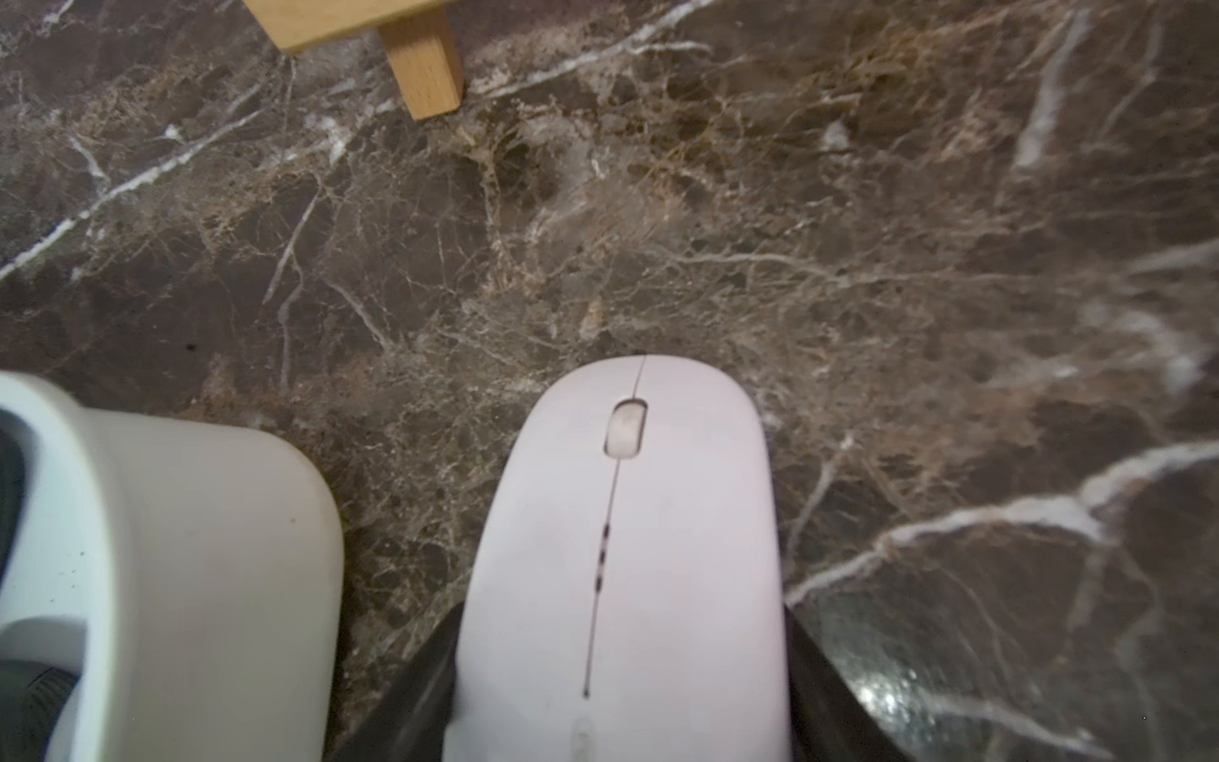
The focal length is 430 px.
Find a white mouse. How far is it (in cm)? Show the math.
Location: (603, 477)
Opposite edges: (475, 558), (778, 558)
Apparent size = 778 - 475 = 303 px
Actual size ~ 6.3 cm
Depth = focal length * actual size / apparent size = 430 * 6.3 / 303 = 8.9 cm
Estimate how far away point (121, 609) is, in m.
0.074
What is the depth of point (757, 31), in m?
0.129
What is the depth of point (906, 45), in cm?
11.9
